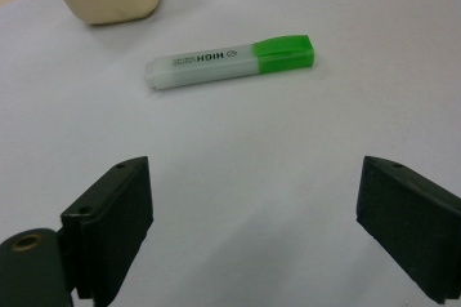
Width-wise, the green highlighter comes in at 0.9 in.
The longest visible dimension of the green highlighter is 4.9 in.
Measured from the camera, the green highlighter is 8.2 in away.
